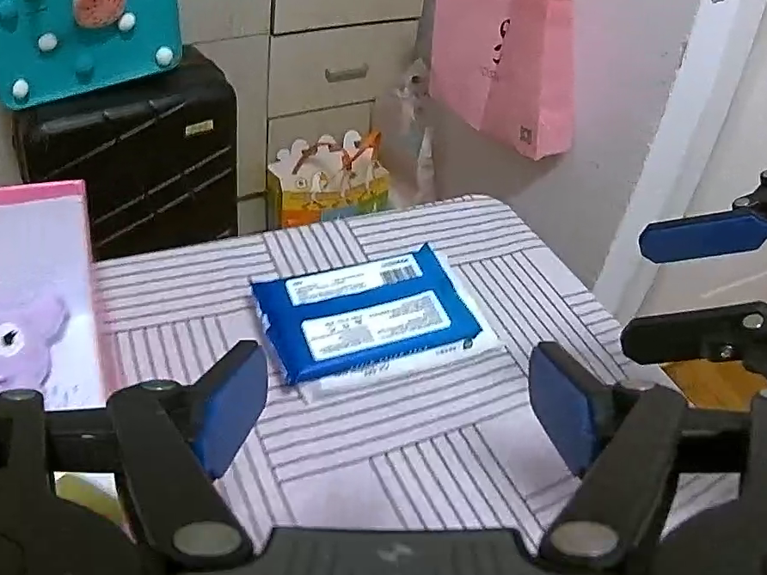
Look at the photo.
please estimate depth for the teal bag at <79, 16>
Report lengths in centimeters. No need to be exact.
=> ~79 centimeters
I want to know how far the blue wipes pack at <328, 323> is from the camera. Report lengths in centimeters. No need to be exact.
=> ~40 centimeters
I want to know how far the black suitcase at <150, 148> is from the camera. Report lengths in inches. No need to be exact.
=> ~38 inches
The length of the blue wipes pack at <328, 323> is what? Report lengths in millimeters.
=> ~132 millimeters
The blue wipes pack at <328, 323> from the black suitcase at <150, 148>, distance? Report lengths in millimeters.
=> ~663 millimeters
